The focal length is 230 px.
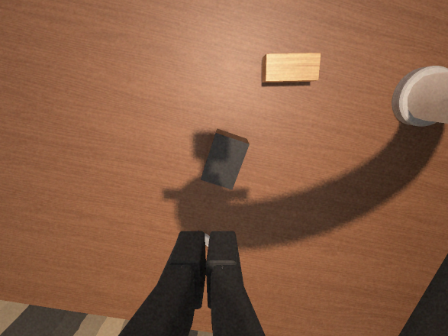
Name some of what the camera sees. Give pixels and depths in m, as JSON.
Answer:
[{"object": "block", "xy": [225, 159], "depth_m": 0.355}]

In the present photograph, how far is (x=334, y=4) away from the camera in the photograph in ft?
1.08

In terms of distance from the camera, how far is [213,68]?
1.176ft

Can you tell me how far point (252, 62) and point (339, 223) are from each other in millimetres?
333

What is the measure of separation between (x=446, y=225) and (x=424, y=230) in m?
0.04

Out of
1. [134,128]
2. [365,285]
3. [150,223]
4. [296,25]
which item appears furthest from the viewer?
[365,285]

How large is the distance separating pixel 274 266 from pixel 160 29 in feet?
1.53

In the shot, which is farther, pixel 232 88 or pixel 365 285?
pixel 365 285

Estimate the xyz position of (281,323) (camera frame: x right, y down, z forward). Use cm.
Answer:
(12.8, 34.8, 51.6)

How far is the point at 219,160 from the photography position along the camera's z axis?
13.99 inches

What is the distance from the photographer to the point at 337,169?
0.41m

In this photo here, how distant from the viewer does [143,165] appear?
16.01 inches

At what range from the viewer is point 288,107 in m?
0.38

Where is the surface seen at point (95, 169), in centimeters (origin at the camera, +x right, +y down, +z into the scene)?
(-22.4, 0.2, 41.0)

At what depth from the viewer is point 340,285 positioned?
0.48 m

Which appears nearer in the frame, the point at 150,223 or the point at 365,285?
the point at 150,223

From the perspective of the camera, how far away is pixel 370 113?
0.38 m

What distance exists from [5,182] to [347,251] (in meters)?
0.65
